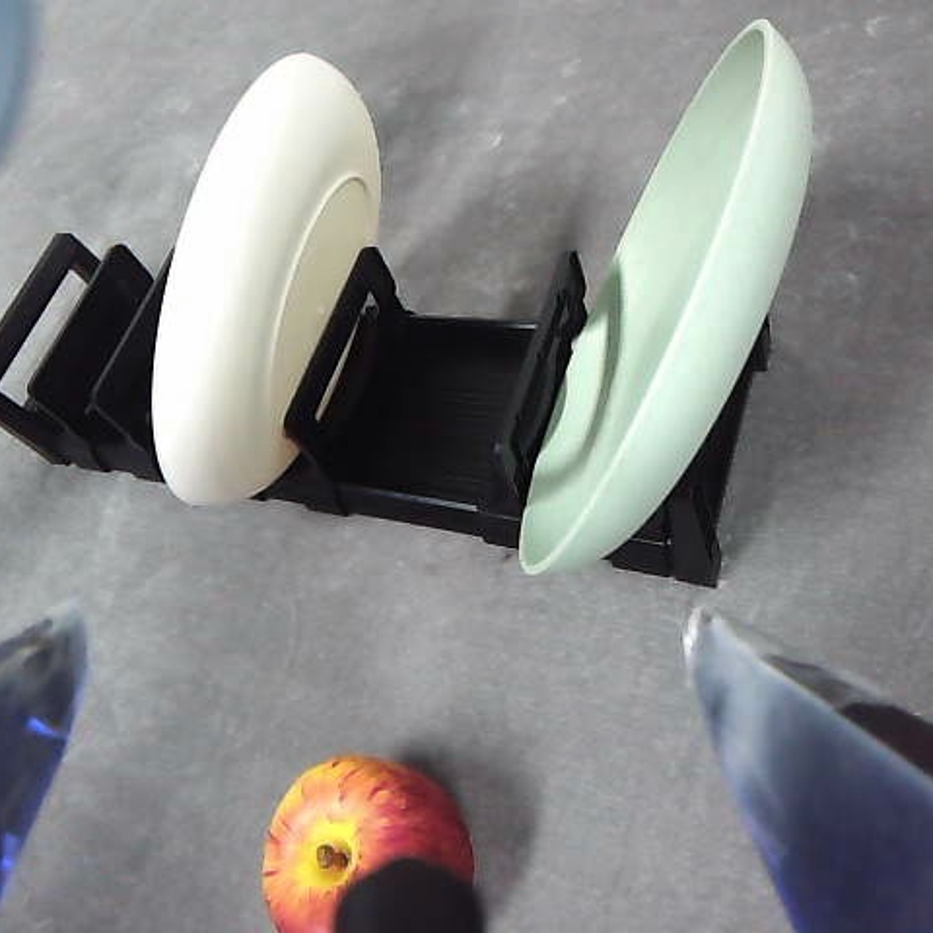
Query: What two moves in the plane perpendicular to the gripper's axis would put the TCP in line with the apple located at (366, 838)?
[A] left: 0.009m, down: 0.152m
[B] left: 0.009m, up: 0.152m
Result: A
Query: depth from camera for the apple located at (366, 838)
[A] 0.464m
[B] 0.295m
Result: B
